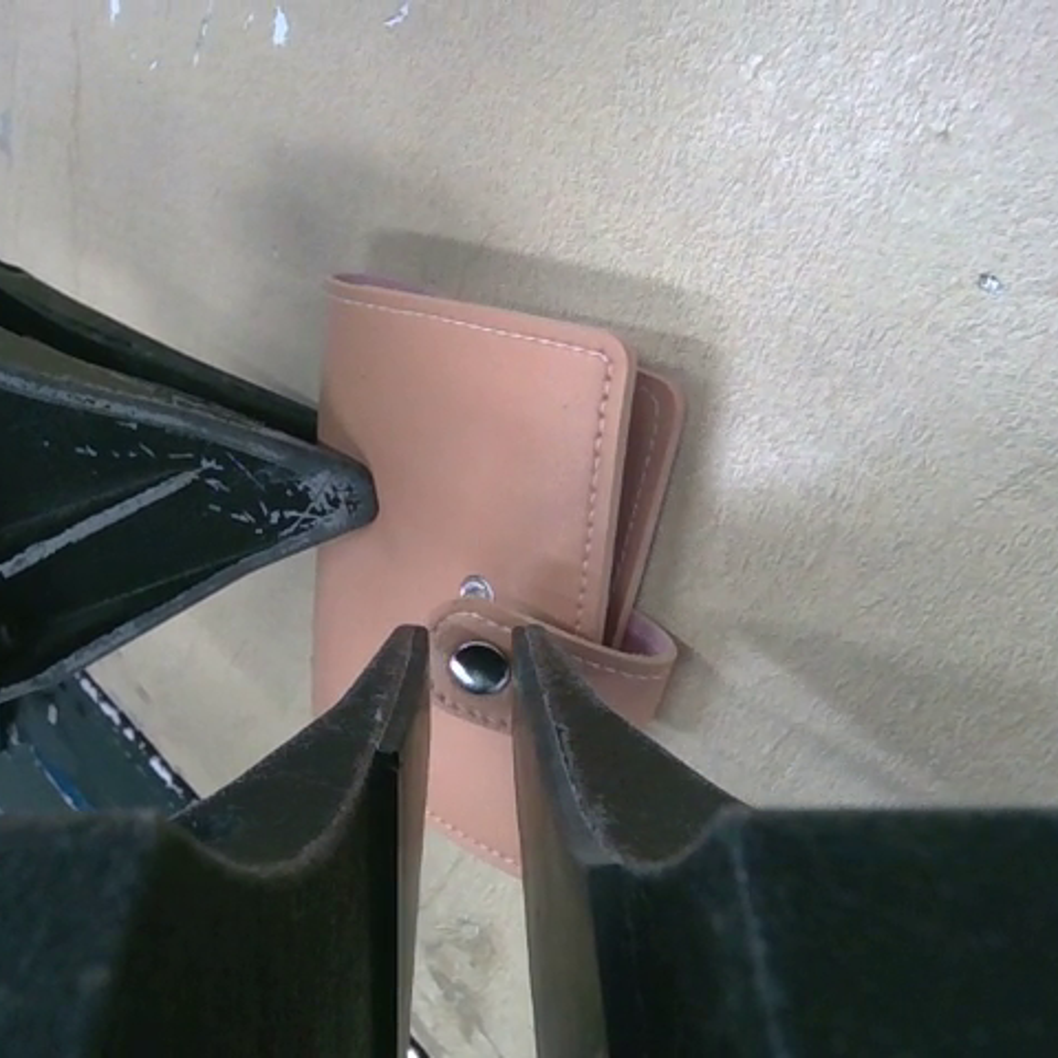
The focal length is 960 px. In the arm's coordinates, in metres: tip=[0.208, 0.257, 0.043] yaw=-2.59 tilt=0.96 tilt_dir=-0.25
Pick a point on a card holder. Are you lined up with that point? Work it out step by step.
Card holder: at (503, 417)
Going straight down, the gripper lands at: (547, 613)
Gap right in the image: about -0.008 m
Gap up in the image: about 0.032 m
Image right, in the arm's axes = (cos(yaw), sin(yaw)) = (cos(-2.59), sin(-2.59)) = (-0.852, -0.524)
Image up, in the arm's axes = (-sin(yaw), cos(yaw)) = (0.524, -0.852)
Move = gap right * image right + gap up * image up = -0.008 * (-0.852, -0.524) + 0.032 * (0.524, -0.852) = (0.024, -0.023) m
Goal = tip + move = (0.208, 0.257) + (0.024, -0.023) = (0.232, 0.234) m
Distance to move = sqrt(0.024^2 + (-0.023)^2) = 0.033 m
Lined up (within 0.02 m)? 0.033 >= 0.02, so no
